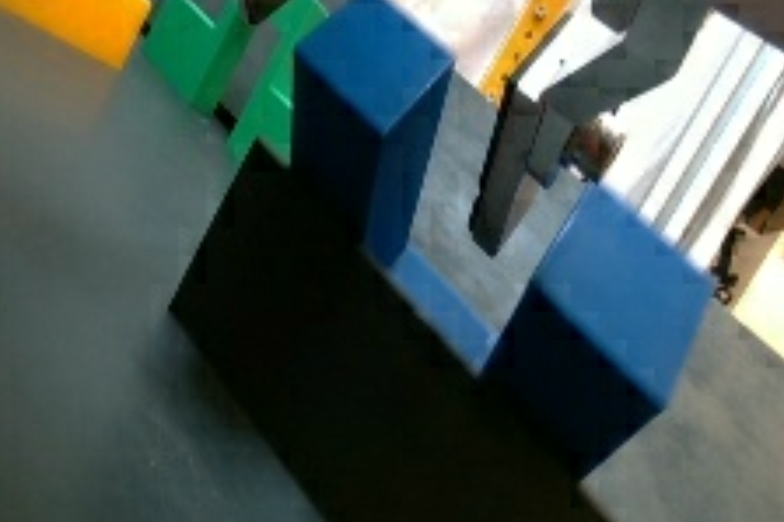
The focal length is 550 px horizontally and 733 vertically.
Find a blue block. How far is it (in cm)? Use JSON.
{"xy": [369, 82], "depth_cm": 13.2}
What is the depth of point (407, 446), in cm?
13.7
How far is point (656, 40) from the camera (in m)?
0.092
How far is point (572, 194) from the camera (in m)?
0.453
